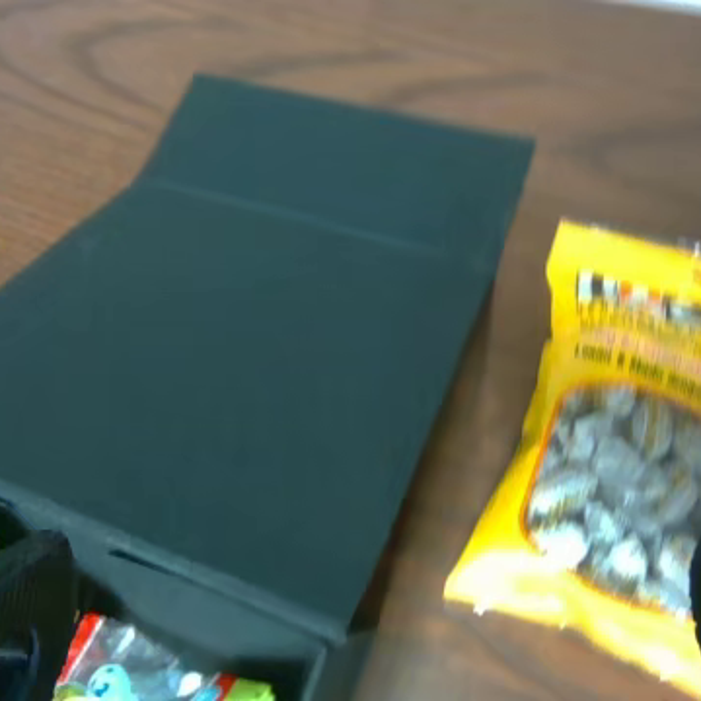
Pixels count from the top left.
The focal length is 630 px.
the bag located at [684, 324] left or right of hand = right
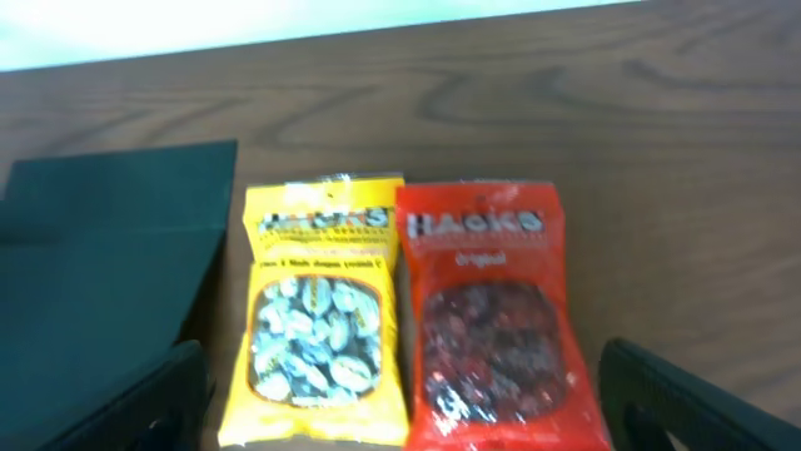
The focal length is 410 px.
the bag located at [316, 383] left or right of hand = left
